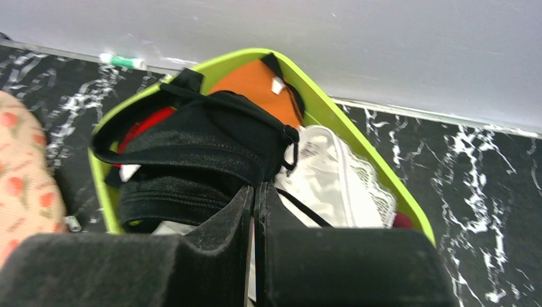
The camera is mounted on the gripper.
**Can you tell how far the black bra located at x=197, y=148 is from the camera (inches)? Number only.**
8

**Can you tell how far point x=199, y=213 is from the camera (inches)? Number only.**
8

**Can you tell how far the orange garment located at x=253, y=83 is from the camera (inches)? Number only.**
15

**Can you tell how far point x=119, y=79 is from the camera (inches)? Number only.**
19

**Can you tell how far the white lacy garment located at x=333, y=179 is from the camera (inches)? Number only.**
9

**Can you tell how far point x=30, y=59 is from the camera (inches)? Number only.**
20

